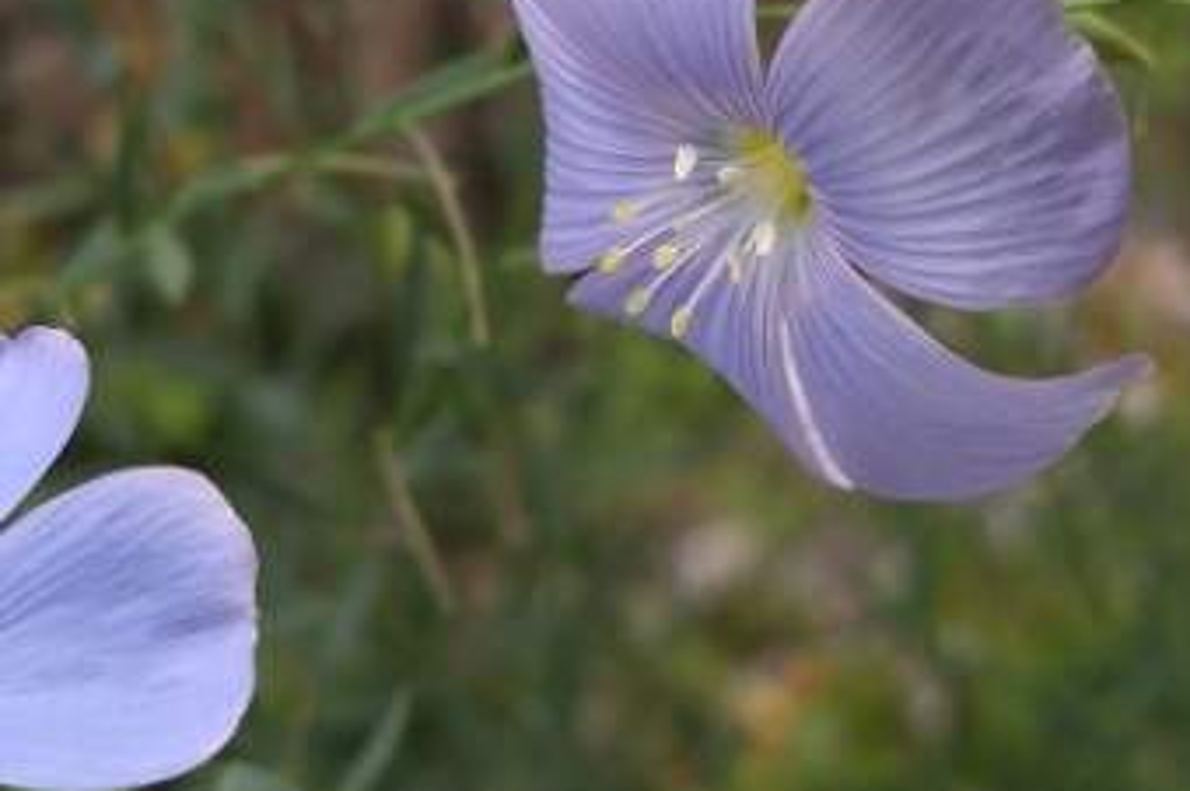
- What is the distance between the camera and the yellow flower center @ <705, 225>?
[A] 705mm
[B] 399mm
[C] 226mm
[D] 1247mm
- [C] 226mm
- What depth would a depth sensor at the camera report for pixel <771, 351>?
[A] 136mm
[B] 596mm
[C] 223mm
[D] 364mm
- [C] 223mm
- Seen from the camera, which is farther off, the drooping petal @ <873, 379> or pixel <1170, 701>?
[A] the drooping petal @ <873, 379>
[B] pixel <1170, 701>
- [B] pixel <1170, 701>
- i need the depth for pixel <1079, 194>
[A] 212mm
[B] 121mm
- [A] 212mm
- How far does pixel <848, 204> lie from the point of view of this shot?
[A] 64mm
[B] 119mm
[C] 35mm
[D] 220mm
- [D] 220mm
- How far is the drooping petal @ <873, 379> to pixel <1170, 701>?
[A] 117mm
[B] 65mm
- [A] 117mm
